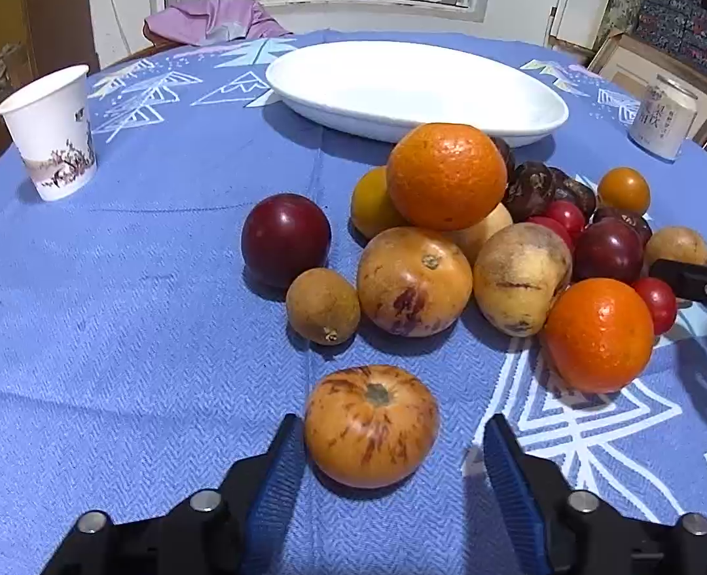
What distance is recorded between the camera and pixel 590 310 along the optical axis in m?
0.124

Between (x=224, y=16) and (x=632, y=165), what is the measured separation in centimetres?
105.4

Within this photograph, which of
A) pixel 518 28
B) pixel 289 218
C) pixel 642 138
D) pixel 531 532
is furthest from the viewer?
pixel 518 28

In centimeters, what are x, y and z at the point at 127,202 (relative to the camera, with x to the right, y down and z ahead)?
(-14.5, -5.7, 22.5)

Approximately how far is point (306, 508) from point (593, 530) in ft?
0.281

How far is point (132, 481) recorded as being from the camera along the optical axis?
11.3 cm

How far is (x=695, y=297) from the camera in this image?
141 mm

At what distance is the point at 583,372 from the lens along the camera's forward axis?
0.125 meters

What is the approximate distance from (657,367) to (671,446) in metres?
0.044

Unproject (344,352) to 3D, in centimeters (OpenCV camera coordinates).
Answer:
(-0.4, 2.5, 15.5)

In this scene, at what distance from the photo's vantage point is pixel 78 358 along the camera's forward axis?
0.480 feet

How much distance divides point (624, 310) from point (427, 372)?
80 millimetres

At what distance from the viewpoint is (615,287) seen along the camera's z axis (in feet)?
0.419

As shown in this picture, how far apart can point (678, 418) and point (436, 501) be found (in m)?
0.121

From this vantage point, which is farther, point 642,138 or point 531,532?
point 642,138

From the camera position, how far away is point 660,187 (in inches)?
11.34

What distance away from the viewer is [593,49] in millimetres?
1235

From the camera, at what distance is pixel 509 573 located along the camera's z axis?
0.095 m

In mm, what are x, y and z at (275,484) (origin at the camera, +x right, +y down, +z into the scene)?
(-19, 46, 86)

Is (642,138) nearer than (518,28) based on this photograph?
Yes

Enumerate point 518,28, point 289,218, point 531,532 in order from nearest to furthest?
point 531,532 < point 289,218 < point 518,28

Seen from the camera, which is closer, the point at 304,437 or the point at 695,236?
the point at 304,437
